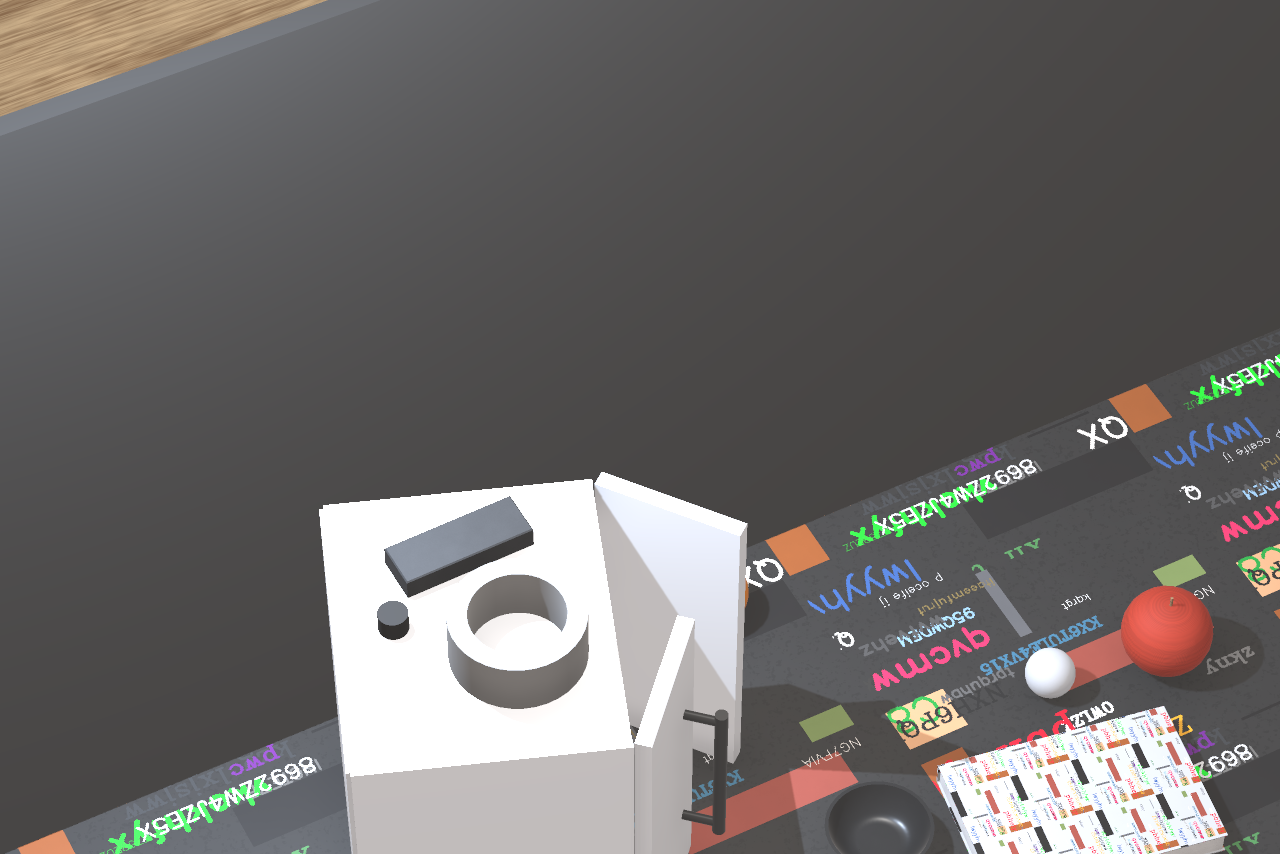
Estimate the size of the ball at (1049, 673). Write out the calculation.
True size ≈ 4.2 cm
Opposite edges: (1025, 673), (1075, 673)
Size in the image = 1075 − 1025 = 50 px
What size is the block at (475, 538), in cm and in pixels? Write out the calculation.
True size ≈ 11.4 cm
Opposite edges: (392, 574), (525, 518)
Size in the image = √((525 − 392)² + (574 − 518)²) = 144 px
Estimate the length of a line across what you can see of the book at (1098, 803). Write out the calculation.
True size ≈ 20.7 cm
Opposite edges: (963, 839), (1198, 777)
Size in the image = √((1198 − 963)² + (839 − 777)²) = 243 px
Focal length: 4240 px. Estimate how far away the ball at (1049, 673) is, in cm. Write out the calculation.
Depth = focal length × true size / size in the image = 4240 × 4.2 / 50 = 356.2 cm
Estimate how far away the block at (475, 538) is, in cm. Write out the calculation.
Depth = focal length × true size / size in the image = 4240 × 11.4 / 144 = 335.7 cm
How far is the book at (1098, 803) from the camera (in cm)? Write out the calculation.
Depth = focal length × true size / size in the image = 4240 × 20.7 / 243 = 361.2 cm
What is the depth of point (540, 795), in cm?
321.2
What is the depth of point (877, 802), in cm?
350.8
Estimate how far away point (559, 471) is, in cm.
405.7
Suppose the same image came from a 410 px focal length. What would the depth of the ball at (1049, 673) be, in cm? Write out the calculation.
Depth = focal length × true size / size in the image = 410 × 4.2 / 50 = 34.4 cm
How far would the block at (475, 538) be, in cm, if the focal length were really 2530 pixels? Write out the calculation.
Depth = focal length × true size / size in the image = 2530 × 11.4 / 144 = 200.3 cm
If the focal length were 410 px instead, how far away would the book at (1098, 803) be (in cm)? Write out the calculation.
Depth = focal length × true size / size in the image = 410 × 20.7 / 243 = 34.9 cm
